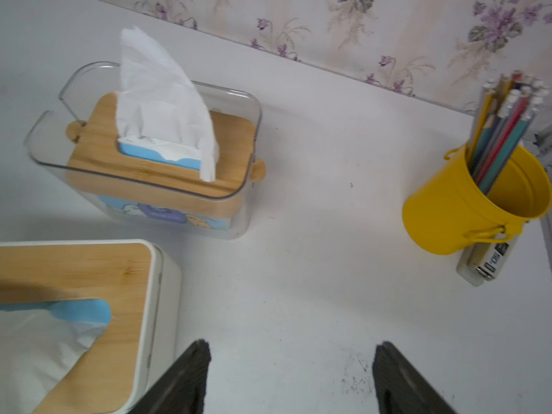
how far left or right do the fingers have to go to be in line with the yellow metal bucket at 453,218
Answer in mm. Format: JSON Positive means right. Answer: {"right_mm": 182}
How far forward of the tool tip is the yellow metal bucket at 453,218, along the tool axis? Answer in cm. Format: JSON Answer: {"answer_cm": 17.9}
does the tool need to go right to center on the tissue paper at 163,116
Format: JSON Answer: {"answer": false}
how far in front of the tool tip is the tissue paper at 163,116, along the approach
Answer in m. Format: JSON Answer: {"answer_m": 0.198}
